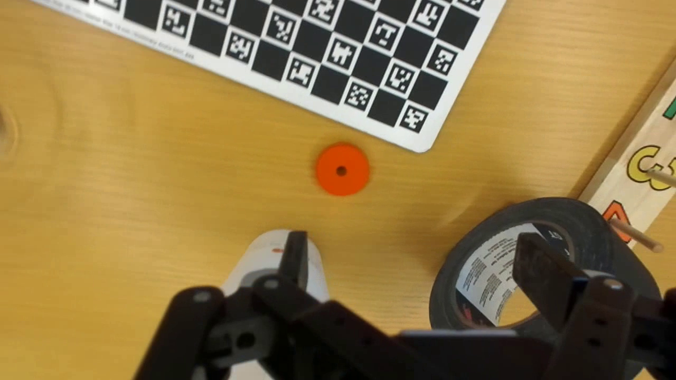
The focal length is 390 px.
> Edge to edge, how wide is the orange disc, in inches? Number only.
1.4
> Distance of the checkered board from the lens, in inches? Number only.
9.6
